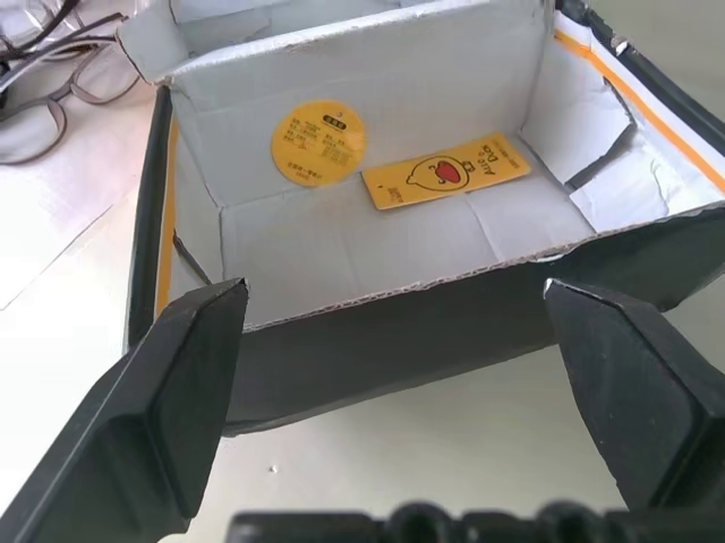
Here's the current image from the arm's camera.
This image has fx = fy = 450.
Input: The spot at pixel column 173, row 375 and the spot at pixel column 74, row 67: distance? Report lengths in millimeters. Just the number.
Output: 324
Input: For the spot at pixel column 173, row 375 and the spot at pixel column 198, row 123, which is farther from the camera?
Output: spot at pixel column 198, row 123
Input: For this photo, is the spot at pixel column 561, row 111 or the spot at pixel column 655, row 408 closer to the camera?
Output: spot at pixel column 655, row 408
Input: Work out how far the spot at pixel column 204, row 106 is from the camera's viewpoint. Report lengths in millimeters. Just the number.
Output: 200
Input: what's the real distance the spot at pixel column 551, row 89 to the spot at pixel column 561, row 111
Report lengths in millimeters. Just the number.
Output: 13
